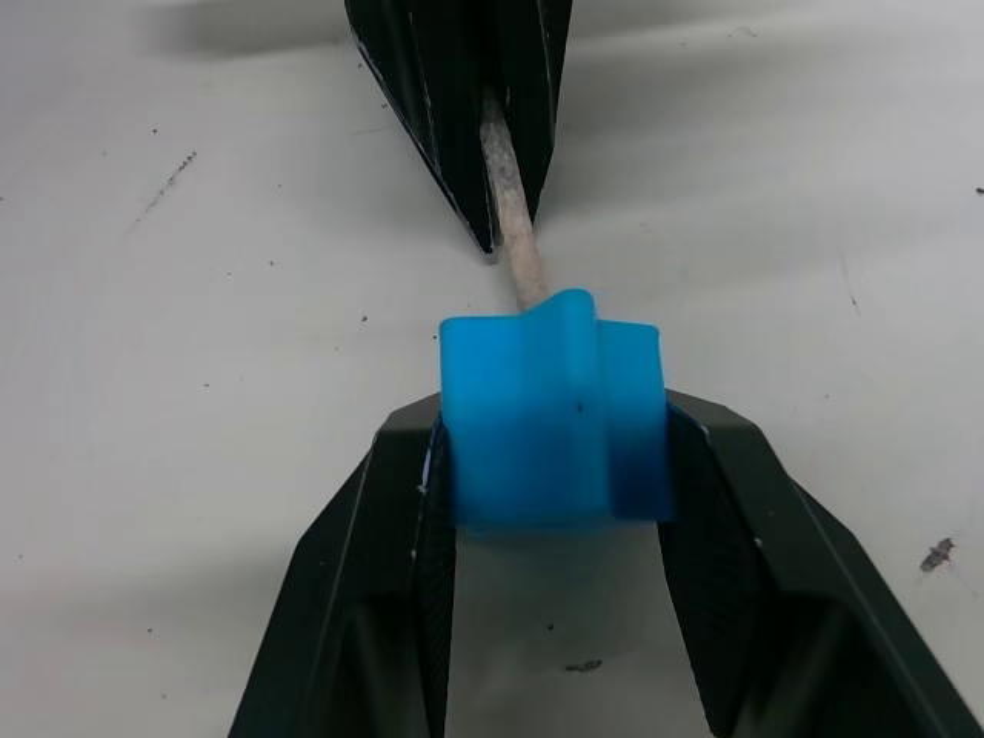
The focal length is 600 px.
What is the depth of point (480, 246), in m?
0.106
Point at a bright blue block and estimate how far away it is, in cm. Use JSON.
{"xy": [546, 438], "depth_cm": 7.5}
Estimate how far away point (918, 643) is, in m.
0.056
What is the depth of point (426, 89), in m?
0.089
